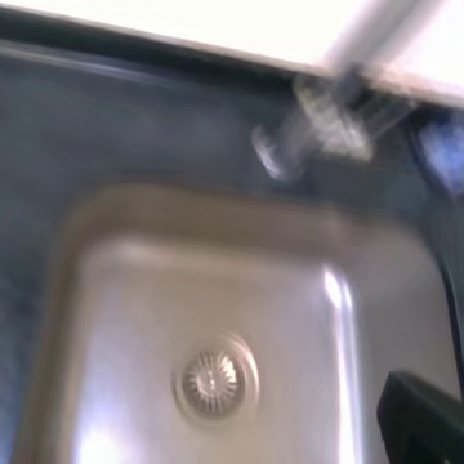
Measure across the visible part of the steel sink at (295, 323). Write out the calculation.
Real span: about 40.6 cm
Opposite edges: (45, 323), (447, 323)
Span in pixels = 447 - 45 = 402 px
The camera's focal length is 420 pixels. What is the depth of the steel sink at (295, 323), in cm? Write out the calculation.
Depth = focal length * real span / span in pixels = 420 * 40.6 / 402 = 42.4 cm
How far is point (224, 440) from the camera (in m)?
0.364
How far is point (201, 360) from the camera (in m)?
0.385
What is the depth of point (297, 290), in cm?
42.7
